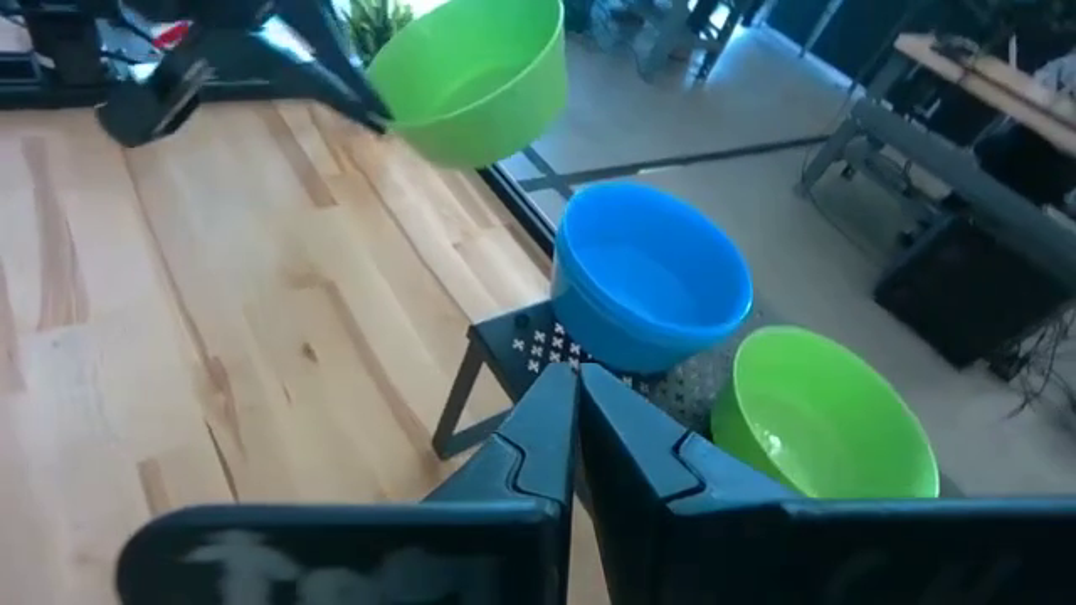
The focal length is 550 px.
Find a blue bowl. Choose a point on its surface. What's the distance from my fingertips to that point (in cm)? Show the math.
Where the fingertips would meet: pixel (589, 392), depth ≈ 10.9 cm
Blue bowl: pixel (651, 276), depth ≈ 37.0 cm
Ahead = object depth - fingertip depth = 37.0 - 10.9 = 26.1 cm
Right of the fingertips ≈ 6.7 cm
Down from the fingertips ≈ -3.4 cm
Distance = √(ahead² + right² + down²) = √(26.1² + 6.7² + (-3.4)²) = 27.2 cm
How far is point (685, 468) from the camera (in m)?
0.065
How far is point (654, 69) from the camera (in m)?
3.369
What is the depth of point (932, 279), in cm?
222.3
